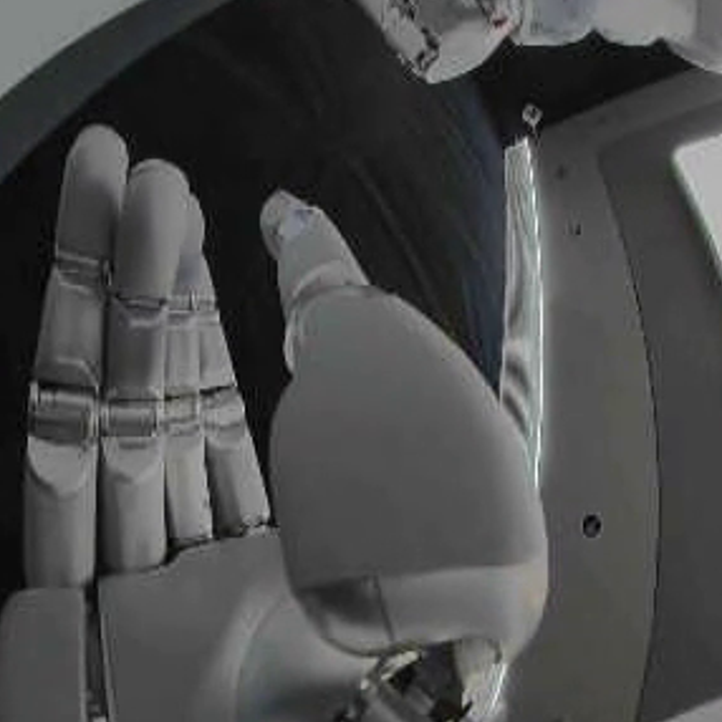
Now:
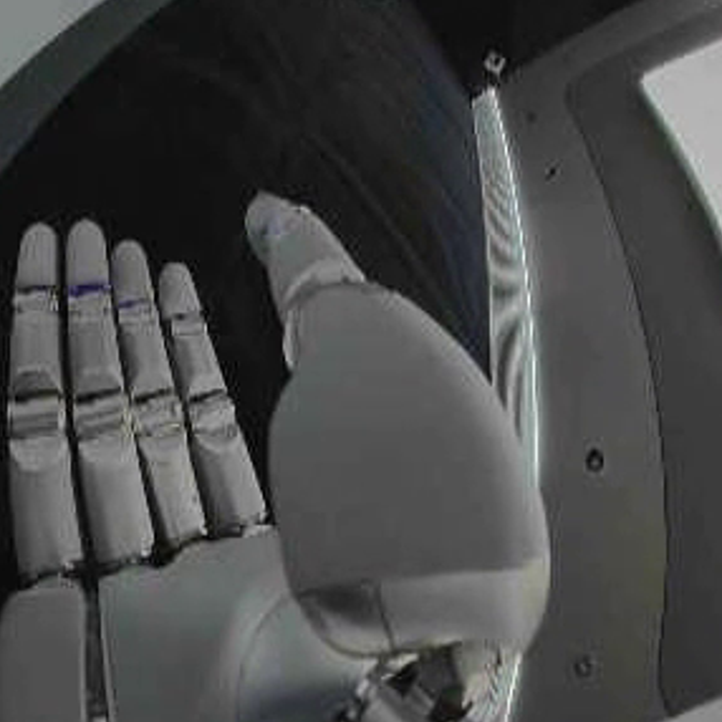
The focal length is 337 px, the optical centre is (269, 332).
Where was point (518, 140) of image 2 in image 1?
[547, 193]
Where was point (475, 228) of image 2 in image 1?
[496, 275]
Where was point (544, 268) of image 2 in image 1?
[559, 322]
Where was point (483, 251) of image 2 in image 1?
[501, 297]
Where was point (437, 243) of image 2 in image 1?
[458, 283]
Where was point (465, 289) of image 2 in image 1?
[480, 332]
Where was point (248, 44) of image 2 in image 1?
[293, 57]
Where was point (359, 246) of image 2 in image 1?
[378, 270]
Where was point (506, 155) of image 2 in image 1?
[533, 206]
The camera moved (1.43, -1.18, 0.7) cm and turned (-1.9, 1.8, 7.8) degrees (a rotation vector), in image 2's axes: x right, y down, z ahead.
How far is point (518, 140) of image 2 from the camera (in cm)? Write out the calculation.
Same point in image 1: (547, 193)
Lens distortion: too large to triangulate
Depth by eye ≈ 186.2 cm
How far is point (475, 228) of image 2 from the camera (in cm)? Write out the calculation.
Same point in image 1: (496, 275)
Lens distortion: too large to triangulate
Depth by eye ≈ 179.1 cm
